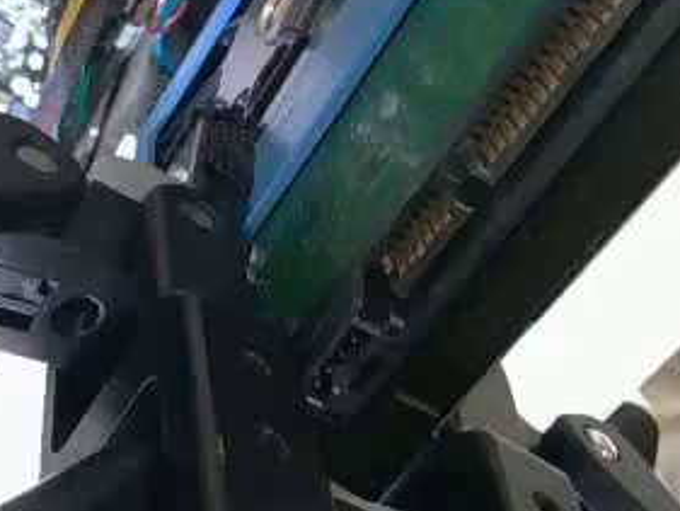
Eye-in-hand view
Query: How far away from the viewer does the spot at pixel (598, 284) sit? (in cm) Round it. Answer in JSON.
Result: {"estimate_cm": 55}
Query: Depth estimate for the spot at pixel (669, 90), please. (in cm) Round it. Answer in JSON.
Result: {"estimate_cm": 9}
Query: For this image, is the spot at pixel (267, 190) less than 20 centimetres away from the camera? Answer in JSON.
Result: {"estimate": true}
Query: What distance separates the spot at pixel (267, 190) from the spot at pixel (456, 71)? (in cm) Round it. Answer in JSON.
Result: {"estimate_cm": 4}
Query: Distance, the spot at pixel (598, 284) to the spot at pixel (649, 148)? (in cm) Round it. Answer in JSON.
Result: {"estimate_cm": 47}
